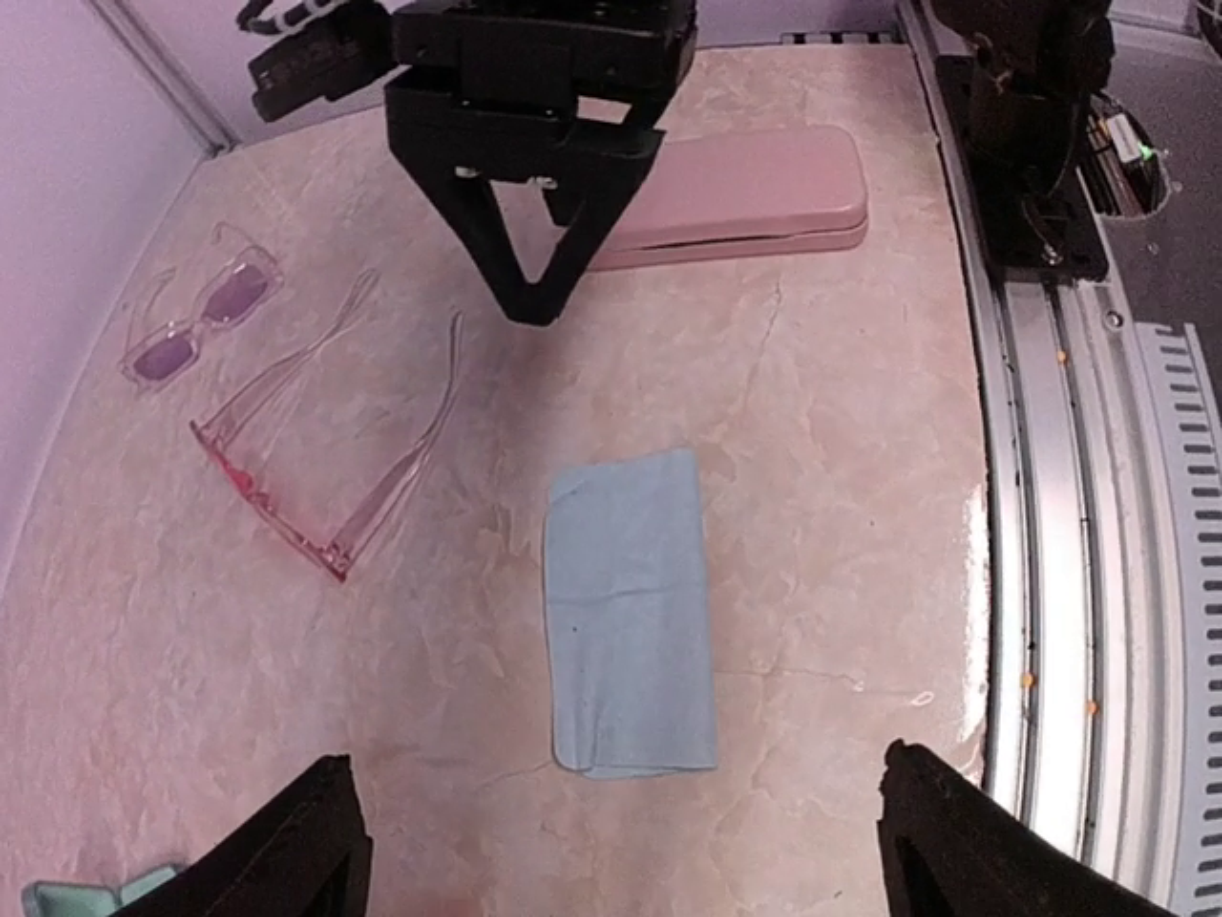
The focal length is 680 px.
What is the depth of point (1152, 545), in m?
0.223
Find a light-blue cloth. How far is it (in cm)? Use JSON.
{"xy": [625, 581], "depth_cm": 28.4}
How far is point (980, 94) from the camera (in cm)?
29.2
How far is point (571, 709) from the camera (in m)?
0.266
